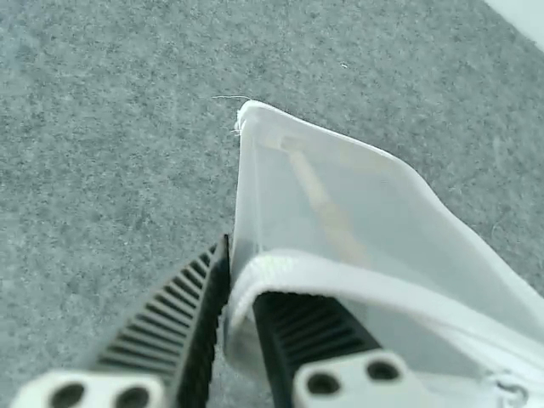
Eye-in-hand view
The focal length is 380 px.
depth of point (x=144, y=170) - 251 millimetres
depth of point (x=472, y=107) - 324 millimetres
depth of point (x=4, y=14) - 260 millimetres
depth of point (x=150, y=263) - 243 millimetres
depth of point (x=377, y=48) - 316 millimetres
depth of point (x=123, y=172) - 250 millimetres
point (x=177, y=206) camera range - 250 millimetres
3D distance between point (x=144, y=170) and point (x=177, y=206) - 32 millimetres
